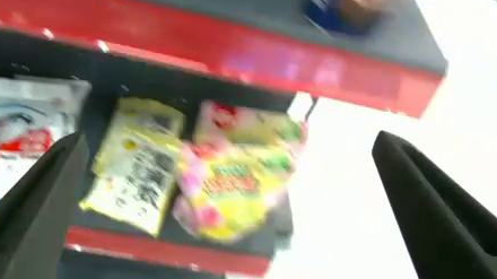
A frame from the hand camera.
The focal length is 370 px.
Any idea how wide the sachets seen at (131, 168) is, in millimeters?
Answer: Approximately 142 mm.
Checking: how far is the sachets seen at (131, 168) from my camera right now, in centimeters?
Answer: About 65.0 cm.
